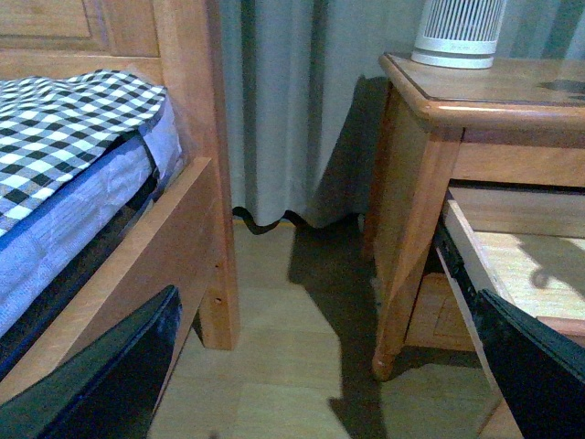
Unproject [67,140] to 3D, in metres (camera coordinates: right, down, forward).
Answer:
(-0.175, -0.066, 0.282)

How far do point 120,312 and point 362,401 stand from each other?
482 millimetres

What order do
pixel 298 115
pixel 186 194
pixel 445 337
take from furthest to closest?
1. pixel 298 115
2. pixel 445 337
3. pixel 186 194

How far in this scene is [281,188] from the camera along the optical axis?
3.322 feet

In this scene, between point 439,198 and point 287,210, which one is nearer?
point 439,198

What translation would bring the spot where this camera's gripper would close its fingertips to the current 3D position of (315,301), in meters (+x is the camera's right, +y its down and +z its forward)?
(0.044, 0.149, 0.712)

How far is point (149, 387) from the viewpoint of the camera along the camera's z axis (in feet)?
0.28

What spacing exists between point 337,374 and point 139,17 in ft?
2.02

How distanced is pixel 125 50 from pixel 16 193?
279mm

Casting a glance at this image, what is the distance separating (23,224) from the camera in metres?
0.22

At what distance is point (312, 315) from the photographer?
77.6 centimetres

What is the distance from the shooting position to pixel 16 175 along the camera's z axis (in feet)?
0.77

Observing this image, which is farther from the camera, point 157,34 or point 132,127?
point 157,34

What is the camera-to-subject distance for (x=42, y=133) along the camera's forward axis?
0.28 metres

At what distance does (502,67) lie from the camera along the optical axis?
603 millimetres

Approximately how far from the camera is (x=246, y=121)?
2.936 ft

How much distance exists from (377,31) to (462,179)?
47.0cm

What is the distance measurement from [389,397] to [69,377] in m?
0.65

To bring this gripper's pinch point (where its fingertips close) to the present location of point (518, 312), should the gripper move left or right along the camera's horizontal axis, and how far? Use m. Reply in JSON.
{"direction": "right", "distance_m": 0.046}

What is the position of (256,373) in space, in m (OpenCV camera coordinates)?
(-0.064, 0.266, 0.651)

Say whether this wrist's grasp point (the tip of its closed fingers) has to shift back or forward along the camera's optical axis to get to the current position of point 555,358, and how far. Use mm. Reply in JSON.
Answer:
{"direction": "back", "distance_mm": 29}

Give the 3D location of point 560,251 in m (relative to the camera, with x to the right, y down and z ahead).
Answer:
(0.309, 0.031, 0.416)

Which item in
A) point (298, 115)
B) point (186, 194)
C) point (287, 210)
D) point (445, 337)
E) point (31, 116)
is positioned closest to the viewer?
point (31, 116)

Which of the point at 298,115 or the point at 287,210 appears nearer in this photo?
the point at 298,115

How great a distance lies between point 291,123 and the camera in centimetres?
91.2

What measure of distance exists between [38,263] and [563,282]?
475 millimetres

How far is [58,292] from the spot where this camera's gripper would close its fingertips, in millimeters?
230
